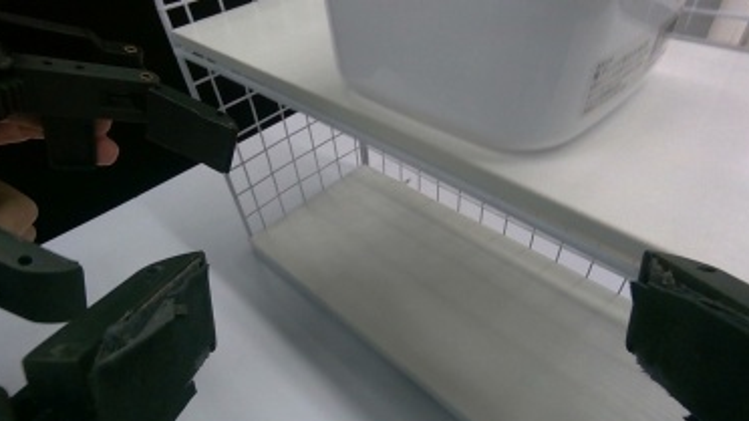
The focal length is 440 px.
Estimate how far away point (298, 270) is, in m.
0.383
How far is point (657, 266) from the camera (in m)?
0.084
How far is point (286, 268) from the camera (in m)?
0.387
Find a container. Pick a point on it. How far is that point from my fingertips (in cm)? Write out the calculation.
Where the fingertips would meet: at (416, 275), depth ≈ 11.2 cm
Container: at (508, 71), depth ≈ 14.0 cm
Forward = object depth − fingertip depth = 14.0 − 11.2 = 2.8 cm
Right of the fingertips ≈ 3.2 cm
Down from the fingertips ≈ -6.3 cm
Total distance = √(forward² + right² + down²) = √(2.8² + 3.2² + (-6.3)²) = 7.6 cm
